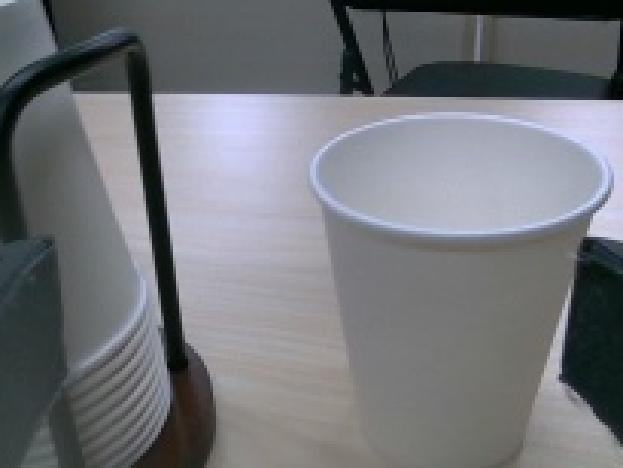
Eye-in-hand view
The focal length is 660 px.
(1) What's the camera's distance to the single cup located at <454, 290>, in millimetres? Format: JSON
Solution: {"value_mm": 157}
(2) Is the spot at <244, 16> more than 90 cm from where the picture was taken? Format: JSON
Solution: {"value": true}
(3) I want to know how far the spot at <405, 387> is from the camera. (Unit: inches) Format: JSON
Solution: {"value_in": 7.1}
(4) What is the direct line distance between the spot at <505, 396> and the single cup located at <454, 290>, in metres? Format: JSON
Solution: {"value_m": 0.044}
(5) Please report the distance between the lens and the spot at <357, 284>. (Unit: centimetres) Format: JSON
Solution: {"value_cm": 17.1}
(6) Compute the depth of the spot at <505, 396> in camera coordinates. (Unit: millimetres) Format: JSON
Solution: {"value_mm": 182}
